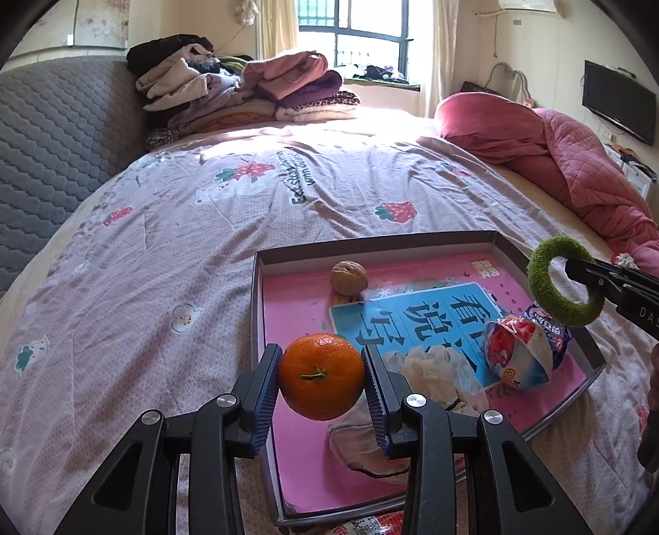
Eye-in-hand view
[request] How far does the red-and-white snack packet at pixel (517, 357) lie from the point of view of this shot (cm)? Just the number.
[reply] 13.9
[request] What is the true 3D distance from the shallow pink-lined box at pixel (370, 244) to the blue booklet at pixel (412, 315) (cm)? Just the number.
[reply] 8.8
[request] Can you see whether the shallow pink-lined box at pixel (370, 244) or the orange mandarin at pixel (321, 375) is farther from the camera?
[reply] shallow pink-lined box
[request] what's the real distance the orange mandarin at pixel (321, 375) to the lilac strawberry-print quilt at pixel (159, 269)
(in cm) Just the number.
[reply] 25.9
